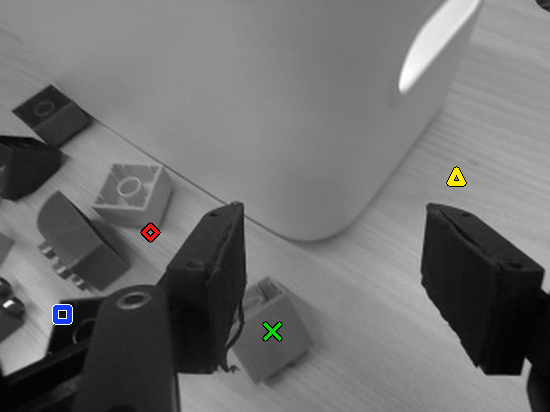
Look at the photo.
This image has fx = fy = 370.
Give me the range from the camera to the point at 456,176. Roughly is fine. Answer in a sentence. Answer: From the lens, the point at 456,176 is about 22 cm away.
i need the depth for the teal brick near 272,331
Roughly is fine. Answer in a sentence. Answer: In this image, the depth of the teal brick near 272,331 is roughly 16 cm.
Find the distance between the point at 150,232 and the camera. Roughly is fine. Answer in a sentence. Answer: The depth of the point at 150,232 is 22 cm.
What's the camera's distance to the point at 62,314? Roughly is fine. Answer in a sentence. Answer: The point at 62,314 appears at a camera distance of 18 cm.
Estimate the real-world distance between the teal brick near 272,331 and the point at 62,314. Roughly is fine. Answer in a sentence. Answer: The direct distance between the teal brick near 272,331 and the point at 62,314 works out to 10 cm.
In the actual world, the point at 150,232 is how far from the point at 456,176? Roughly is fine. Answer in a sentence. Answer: A straight line from the point at 150,232 to the point at 456,176 would be 19 cm long.
